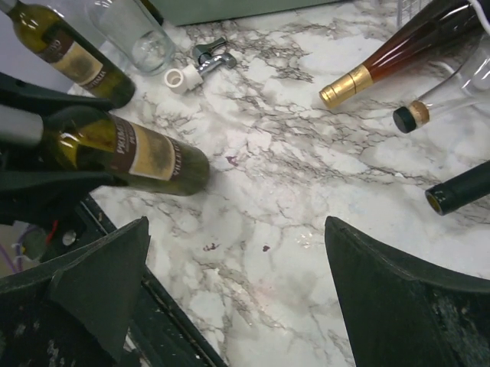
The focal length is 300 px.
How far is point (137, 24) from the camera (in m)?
0.539
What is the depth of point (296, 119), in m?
0.442
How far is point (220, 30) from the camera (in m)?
0.577
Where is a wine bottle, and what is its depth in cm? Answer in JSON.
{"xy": [82, 138], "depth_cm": 25.8}
